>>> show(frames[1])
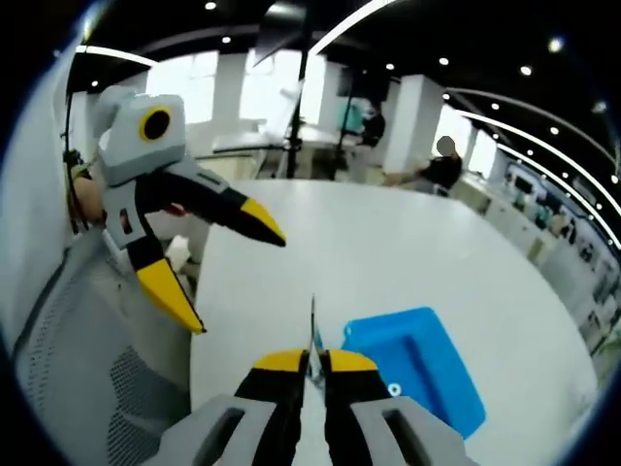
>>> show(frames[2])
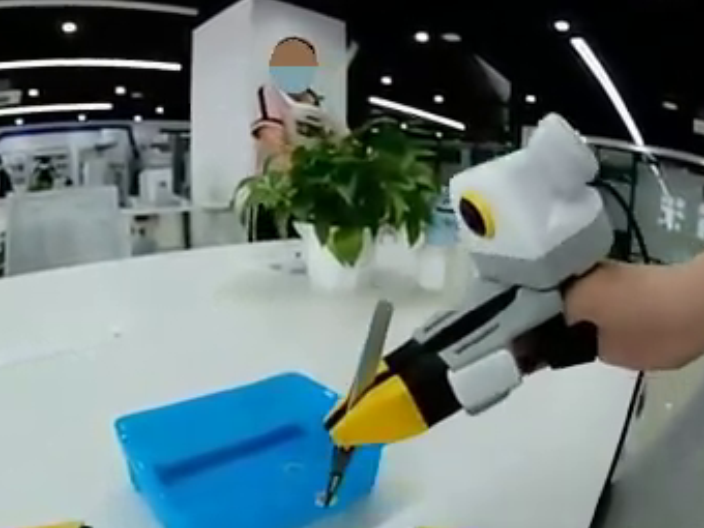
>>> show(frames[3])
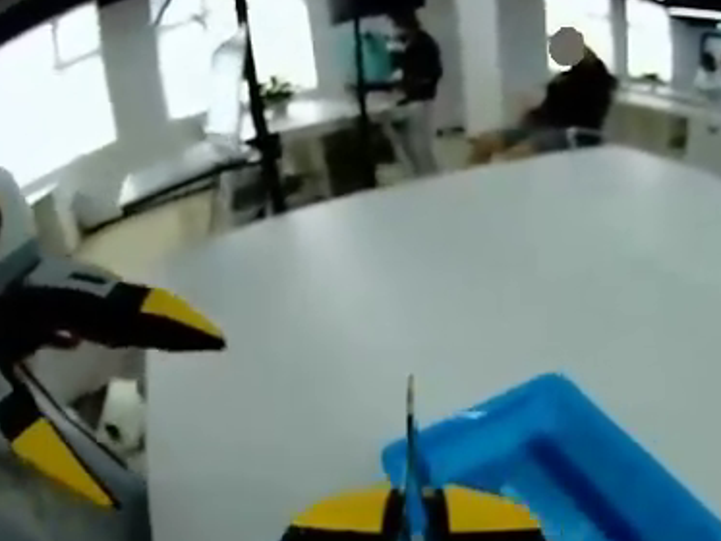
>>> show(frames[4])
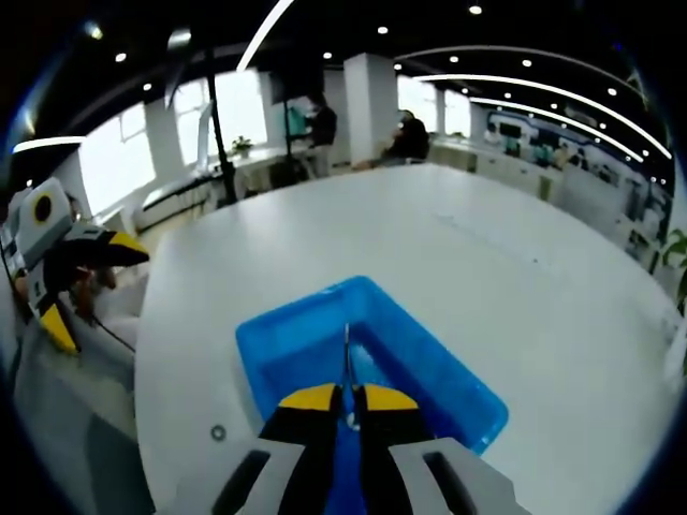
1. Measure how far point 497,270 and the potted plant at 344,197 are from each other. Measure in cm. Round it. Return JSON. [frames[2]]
{"value_cm": 54}
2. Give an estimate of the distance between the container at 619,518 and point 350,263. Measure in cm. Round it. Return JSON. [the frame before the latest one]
{"value_cm": 41}
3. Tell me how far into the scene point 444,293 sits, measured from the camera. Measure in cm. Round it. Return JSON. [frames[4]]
{"value_cm": 26}
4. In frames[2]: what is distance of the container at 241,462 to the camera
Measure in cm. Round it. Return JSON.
{"value_cm": 31}
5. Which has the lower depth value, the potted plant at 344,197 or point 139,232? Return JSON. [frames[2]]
{"value": "potted plant at 344,197"}
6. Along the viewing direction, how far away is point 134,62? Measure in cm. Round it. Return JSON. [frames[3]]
{"value_cm": 301}
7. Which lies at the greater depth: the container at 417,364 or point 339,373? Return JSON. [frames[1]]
{"value": "container at 417,364"}
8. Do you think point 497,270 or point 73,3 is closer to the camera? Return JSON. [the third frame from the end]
{"value": "point 497,270"}
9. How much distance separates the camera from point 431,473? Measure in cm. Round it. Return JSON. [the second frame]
{"value_cm": 32}
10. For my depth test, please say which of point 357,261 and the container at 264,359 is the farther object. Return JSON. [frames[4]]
{"value": "point 357,261"}
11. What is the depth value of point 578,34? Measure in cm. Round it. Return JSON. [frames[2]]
{"value_cm": 313}
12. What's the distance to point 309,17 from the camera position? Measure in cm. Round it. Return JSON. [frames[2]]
{"value_cm": 311}
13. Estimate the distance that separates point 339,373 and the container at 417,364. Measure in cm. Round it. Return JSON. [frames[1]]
{"value_cm": 20}
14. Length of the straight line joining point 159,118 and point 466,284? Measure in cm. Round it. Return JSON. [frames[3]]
{"value_cm": 378}
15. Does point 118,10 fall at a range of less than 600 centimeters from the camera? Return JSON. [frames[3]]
{"value": true}
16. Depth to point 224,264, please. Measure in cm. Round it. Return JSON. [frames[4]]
{"value_cm": 34}
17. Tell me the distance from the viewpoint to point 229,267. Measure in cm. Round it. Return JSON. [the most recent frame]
{"value_cm": 33}
